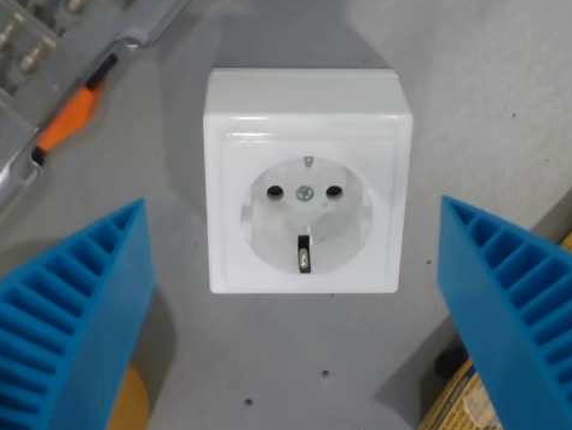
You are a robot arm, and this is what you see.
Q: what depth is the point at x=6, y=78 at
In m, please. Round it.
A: 0.23 m
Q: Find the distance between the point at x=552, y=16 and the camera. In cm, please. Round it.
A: 24 cm
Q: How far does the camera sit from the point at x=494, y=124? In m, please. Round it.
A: 0.26 m
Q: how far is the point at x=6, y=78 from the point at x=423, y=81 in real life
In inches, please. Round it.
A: 5 in
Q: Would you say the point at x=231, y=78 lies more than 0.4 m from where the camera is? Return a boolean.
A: false
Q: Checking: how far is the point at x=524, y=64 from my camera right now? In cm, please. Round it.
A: 25 cm
